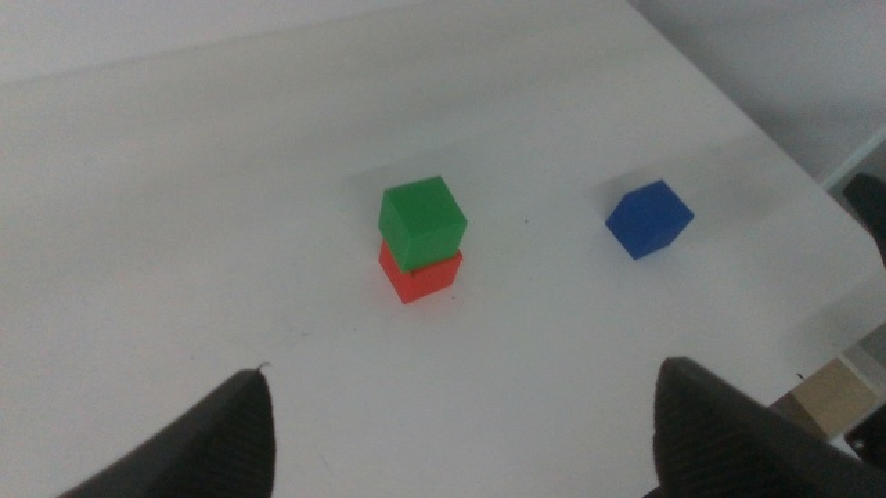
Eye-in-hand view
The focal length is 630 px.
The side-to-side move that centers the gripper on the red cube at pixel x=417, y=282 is 25 millimetres to the left.
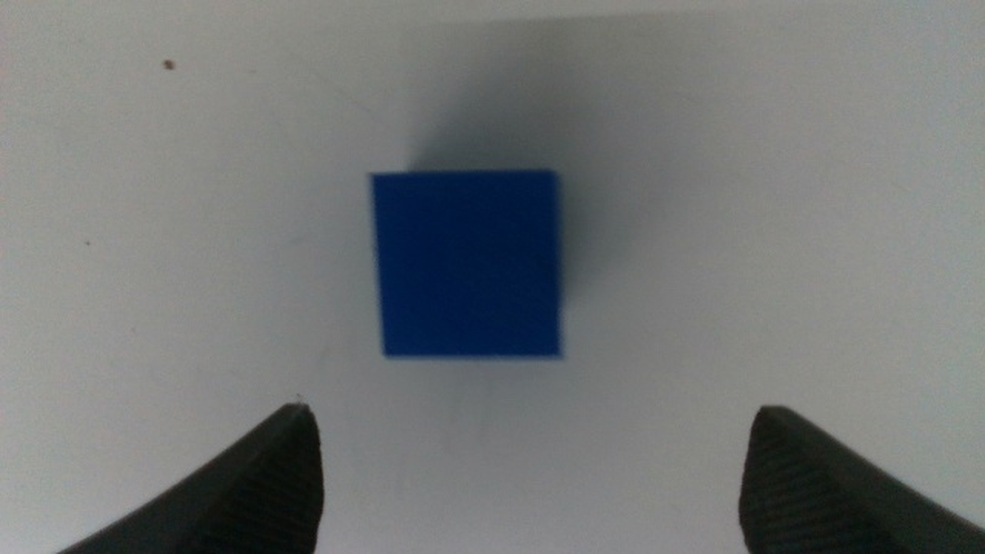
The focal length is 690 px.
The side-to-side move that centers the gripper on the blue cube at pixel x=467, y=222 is 13 millimetres to the left.
